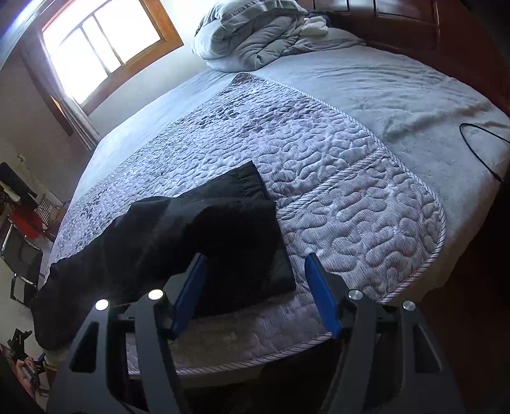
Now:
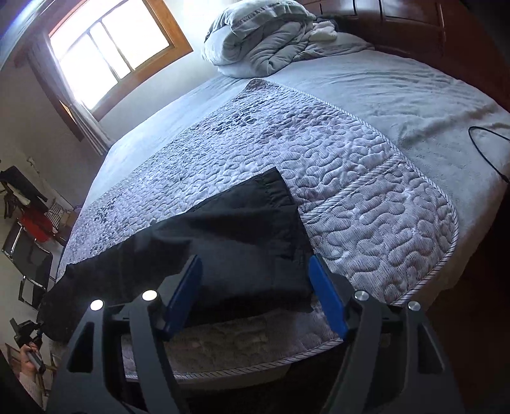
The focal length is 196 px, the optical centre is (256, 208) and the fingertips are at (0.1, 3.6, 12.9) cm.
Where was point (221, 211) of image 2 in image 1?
[195, 206]
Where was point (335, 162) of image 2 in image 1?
[314, 156]
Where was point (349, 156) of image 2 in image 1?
[329, 149]
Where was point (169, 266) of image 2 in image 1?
[151, 262]
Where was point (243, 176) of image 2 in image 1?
[220, 170]
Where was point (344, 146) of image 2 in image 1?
[324, 139]
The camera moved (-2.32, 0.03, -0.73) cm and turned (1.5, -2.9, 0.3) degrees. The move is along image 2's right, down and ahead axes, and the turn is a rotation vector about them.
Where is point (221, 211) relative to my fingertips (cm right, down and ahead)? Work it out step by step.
Same point in image 1: (195, 206)
Lens distortion: too large to triangulate
Depth by eye ≈ 29.4 cm
Right of the camera = (x - centre x) · depth / focal length = (221 - 256) · 29.4 / 196 = -5.2 cm
Down from the camera = (y - centre y) · depth / focal length = (211 - 208) · 29.4 / 196 = 0.4 cm
Offset = (right, down, depth) - fingertips = (-5.2, 0.4, 29.4) - (0.1, 3.6, 12.9) = (-5.3, -3.2, 16.5) cm
Would the fingertips close on that exact spot? no
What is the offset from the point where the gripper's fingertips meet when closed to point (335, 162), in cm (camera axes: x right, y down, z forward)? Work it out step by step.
Same point in image 1: (314, 156)
Lens distortion: too large to triangulate
Depth by eye ≈ 28.3 cm
Right of the camera ≈ 12.4 cm
Down from the camera ≈ -7.3 cm
Offset = (right, down, depth) - fingertips = (12.4, -7.3, 28.3) - (0.1, 3.6, 12.9) = (12.3, -10.9, 15.4) cm
Would the fingertips close on that exact spot? no
